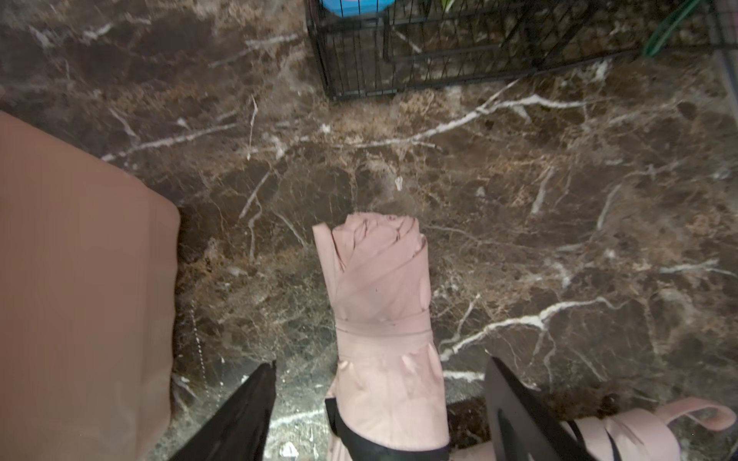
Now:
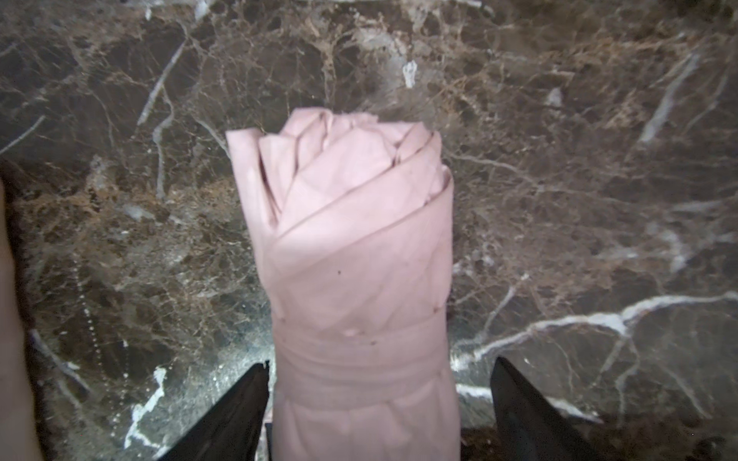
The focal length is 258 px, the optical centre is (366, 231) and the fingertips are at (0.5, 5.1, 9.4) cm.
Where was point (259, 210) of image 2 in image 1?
[334, 265]
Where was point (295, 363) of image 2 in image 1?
[354, 339]
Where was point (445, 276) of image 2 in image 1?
[427, 292]
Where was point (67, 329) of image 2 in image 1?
[183, 353]
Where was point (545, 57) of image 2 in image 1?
[472, 171]
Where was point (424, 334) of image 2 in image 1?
[418, 321]
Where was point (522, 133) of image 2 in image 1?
[465, 212]
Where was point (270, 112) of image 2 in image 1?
[319, 207]
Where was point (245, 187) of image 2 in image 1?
[325, 254]
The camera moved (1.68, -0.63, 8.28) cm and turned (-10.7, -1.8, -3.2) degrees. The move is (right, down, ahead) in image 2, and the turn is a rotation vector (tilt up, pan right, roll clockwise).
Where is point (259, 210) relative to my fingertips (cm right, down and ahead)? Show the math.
In image 1: (334, 265)
Lens distortion: small
Corrected for the turn = (334, 265) rotated by (10.7, 1.8, 3.2) degrees = (342, 215)
Disparity in x = 342 - 259 = 83 px
Pixels from centre = 342 - 366 = -24 px
Depth = (focal length * move right - pixels from centre * move ahead) / disparity = (258 * 1.68 - (-24) * 8.28) / 83 = (433.44 - (-198.72)) / 83 = 632.16 / 83 = 7.6 cm
Right of the camera = (x - centre x) * depth / focal length = (259 - 366) * 7.6 / 258 = -3.2 cm
Down from the camera = (y - centre y) * depth / focal length = (210 - 231) * 7.6 / 258 = -0.6 cm
From the fingertips = (right, down, depth) - fingertips = (-3.2, -0.6, 7.6) - (0.5, 5.1, 9.4) = (-3.7, -5.7, -1.8) cm
If I closed now, would that point be between the fingertips? no
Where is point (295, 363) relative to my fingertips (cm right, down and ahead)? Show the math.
In image 1: (354, 339)
Lens distortion: small
Corrected for the turn = (354, 339) rotated by (10.7, 1.8, 3.2) degrees = (358, 285)
Disparity in y = 285 - 363 = -78 px
Pixels from centre = 285 - 231 = 54 px
Depth = (focal length * move down - pixels from centre * move ahead) / disparity = (258 * (-0.63) - 54 * 8.28) / (-78) = (-162.54 - 447.12) / (-78) = -609.66 / (-78) = 7.8 cm
Right of the camera ~ -2.2 cm
Down from the camera ~ 3.7 cm
From the fingertips = (right, down, depth) - fingertips = (-2.2, 3.7, 7.8) - (0.5, 5.1, 9.4) = (-2.7, -1.4, -1.6) cm
If I closed now, would that point be between the fingertips? no
